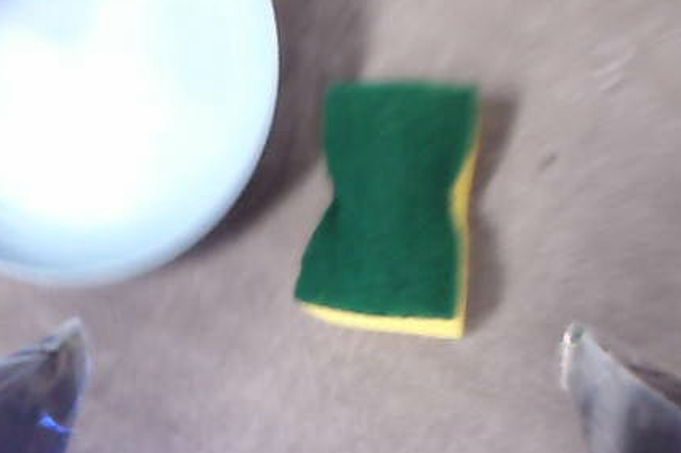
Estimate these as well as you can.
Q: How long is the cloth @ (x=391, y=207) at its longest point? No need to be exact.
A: 104 mm
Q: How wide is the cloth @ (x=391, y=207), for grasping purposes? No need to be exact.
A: 58 mm
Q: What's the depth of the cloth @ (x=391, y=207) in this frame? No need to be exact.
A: 288 mm
